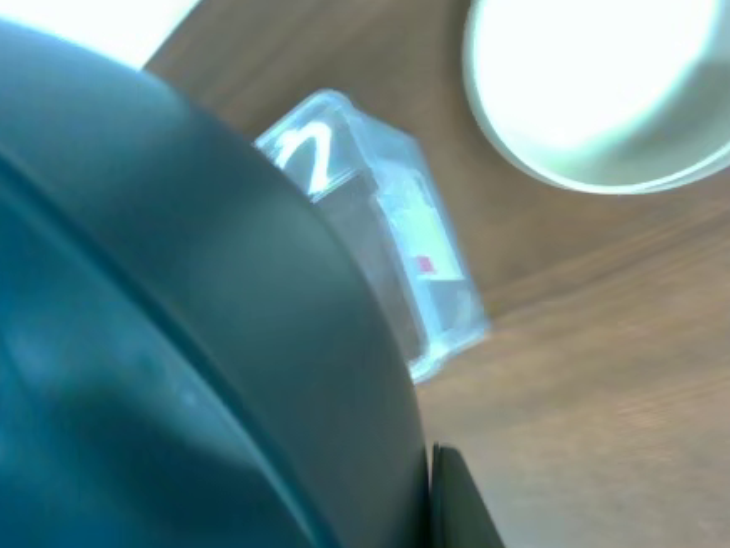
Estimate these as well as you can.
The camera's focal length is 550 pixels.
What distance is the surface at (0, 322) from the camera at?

Roughly 139 mm

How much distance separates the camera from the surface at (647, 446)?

Roughly 324 mm

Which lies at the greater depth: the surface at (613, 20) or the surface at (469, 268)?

The surface at (469, 268)

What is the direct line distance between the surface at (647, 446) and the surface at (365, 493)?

Roughly 324 mm

